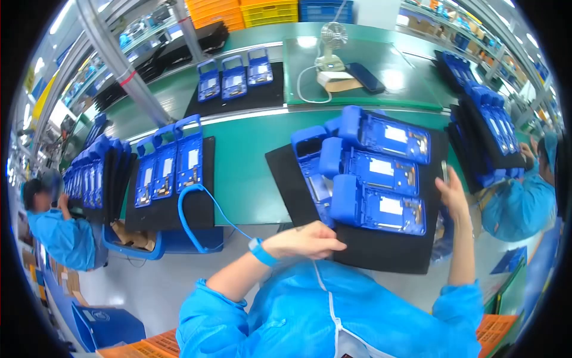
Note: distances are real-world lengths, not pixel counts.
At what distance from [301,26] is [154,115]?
180.9 centimetres

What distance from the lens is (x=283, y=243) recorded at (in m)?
0.27

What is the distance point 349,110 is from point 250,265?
1.136 ft

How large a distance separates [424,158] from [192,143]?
0.60m

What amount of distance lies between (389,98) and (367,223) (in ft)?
1.44

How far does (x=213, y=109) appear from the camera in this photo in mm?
525

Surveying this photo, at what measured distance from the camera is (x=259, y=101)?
521mm

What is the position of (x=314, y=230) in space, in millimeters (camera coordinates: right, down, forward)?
(40, 88, 287)

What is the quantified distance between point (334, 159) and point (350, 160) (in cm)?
5.9

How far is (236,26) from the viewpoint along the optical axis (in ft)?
3.78

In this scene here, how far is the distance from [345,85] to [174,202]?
606 mm

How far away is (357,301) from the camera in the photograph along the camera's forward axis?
0.26m

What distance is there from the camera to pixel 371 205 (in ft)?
1.05

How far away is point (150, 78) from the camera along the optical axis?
75.0 cm

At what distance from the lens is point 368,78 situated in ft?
1.64

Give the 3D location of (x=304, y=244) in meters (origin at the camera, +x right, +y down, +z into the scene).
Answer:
(0.022, 0.102, 0.262)

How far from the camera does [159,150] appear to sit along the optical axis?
45.6 centimetres

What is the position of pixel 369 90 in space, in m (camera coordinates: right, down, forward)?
(0.250, -0.269, 0.493)
